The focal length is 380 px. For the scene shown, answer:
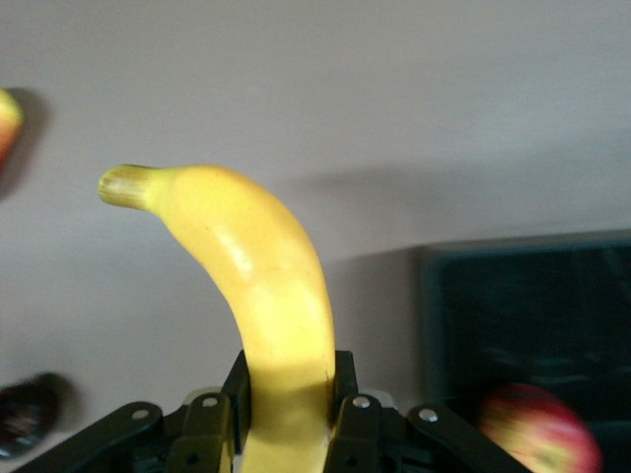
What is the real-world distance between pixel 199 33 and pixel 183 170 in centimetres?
24.0

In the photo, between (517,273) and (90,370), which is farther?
(90,370)

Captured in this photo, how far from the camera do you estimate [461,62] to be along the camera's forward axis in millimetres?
299

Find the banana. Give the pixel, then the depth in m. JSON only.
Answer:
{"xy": [252, 295], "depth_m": 0.119}

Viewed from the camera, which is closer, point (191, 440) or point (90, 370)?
point (191, 440)

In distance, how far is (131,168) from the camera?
0.14 m

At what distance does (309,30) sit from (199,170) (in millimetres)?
232

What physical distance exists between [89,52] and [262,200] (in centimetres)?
29.7

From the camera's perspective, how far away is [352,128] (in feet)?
1.02

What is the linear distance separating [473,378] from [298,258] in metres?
0.27

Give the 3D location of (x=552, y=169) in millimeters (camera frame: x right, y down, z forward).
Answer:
(188, -57, 304)

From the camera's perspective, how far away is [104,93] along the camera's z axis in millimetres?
321

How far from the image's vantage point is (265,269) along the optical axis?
11.7cm

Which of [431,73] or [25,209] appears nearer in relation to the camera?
[431,73]

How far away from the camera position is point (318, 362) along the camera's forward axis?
125mm

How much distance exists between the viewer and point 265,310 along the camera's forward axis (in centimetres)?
11.9

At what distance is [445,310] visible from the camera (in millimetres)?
322

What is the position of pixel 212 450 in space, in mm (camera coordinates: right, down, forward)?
(-25, 49, 88)
